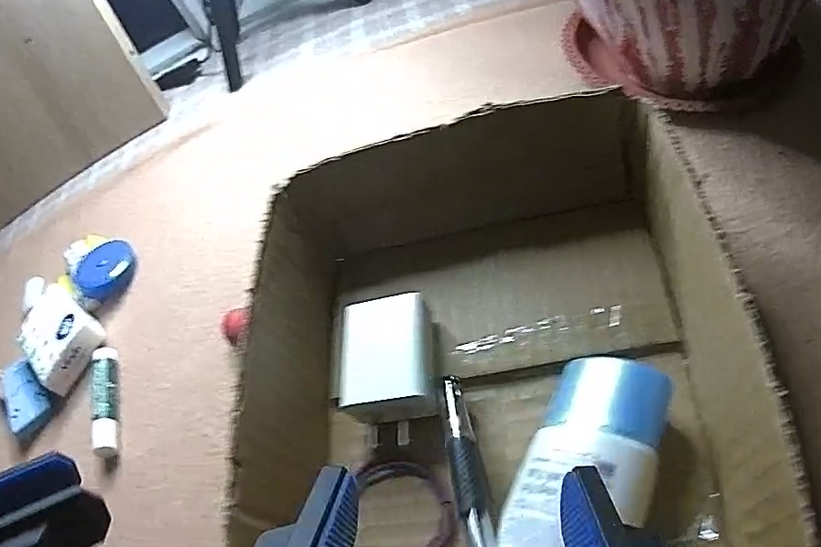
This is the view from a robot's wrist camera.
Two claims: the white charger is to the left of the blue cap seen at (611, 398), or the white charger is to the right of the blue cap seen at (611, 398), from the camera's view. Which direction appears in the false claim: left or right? right
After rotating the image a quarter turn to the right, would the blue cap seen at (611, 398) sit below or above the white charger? below
